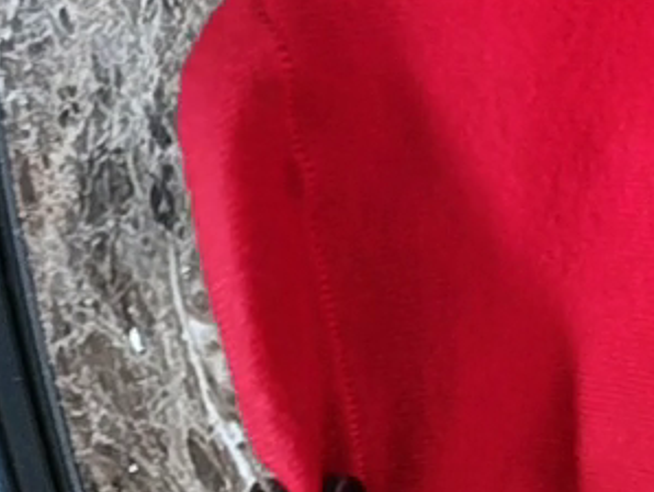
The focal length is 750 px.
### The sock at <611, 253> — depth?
roughly 8.4 centimetres

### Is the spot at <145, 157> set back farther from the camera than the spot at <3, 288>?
no

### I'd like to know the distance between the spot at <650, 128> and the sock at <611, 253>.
roughly 1.5 centimetres

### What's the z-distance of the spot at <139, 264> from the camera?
roughly 15.6 centimetres

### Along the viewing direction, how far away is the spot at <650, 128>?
roughly 7.9 centimetres

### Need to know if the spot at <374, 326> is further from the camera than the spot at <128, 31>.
no

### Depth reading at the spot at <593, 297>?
roughly 8.6 centimetres

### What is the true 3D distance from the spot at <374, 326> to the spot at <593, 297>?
roughly 2.7 centimetres

